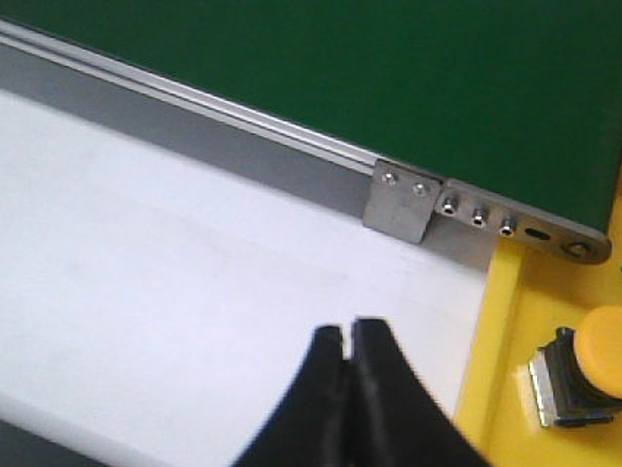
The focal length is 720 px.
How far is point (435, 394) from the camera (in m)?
0.35
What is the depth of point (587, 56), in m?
0.38
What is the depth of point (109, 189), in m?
0.39
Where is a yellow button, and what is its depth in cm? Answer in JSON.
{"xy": [619, 346], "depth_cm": 29.3}
